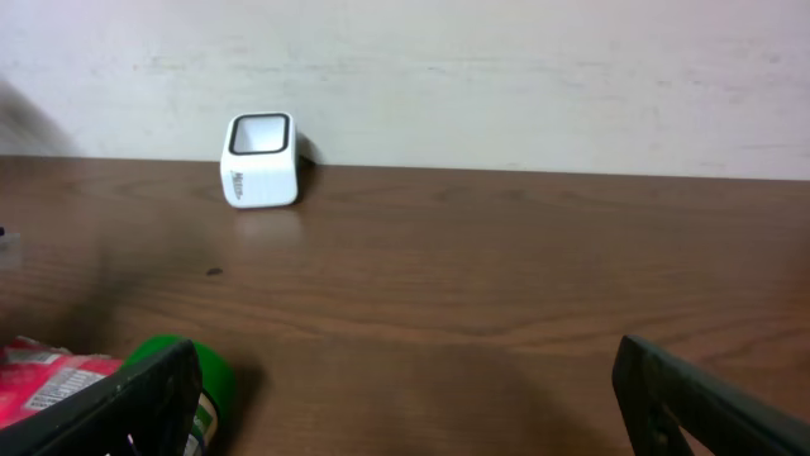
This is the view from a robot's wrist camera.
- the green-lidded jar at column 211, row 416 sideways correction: 10.8 centimetres left.
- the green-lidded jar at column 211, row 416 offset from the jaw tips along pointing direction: 9.3 centimetres.
